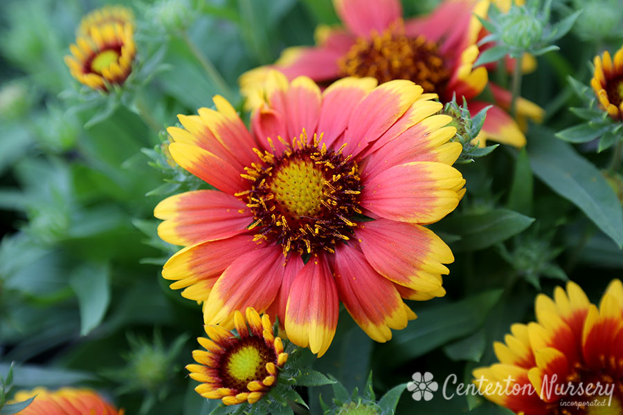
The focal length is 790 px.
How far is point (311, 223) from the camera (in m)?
0.193
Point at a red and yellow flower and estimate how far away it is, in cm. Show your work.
Pixel: (314, 205)
Edges: (163, 238), (455, 170)
Size in the image = sqrt((455 - 163)^2 + (238 - 170)^2) = 300 px
Actual size: about 7.2 cm
Depth = focal length * actual size / size in the image = 790 * 7.2 / 300 = 19.0 cm
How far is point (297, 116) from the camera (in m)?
0.205
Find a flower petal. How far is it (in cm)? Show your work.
Pixel: (313, 307)
Edges: (311, 352), (315, 256)
Size in the image = sqrt((315 - 311)^2 + (352 - 256)^2) = 96 px
Actual size: about 2.2 cm
Depth = focal length * actual size / size in the image = 790 * 2.2 / 96 = 18.1 cm
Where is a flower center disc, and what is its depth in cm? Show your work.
Pixel: (304, 197)
Edges: (251, 211), (358, 182)
Size in the image = sqrt((358 - 251)^2 + (211 - 182)^2) = 111 px
Actual size: about 2.7 cm
Depth = focal length * actual size / size in the image = 790 * 2.7 / 111 = 19.2 cm
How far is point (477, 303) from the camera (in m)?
0.211
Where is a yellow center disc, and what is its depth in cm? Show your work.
Pixel: (299, 187)
Edges: (293, 160), (304, 216)
Size in the image = sqrt((304 - 293)^2 + (216 - 160)^2) = 57 px
Actual size: about 1.4 cm
Depth = focal length * actual size / size in the image = 790 * 1.4 / 57 = 19.4 cm
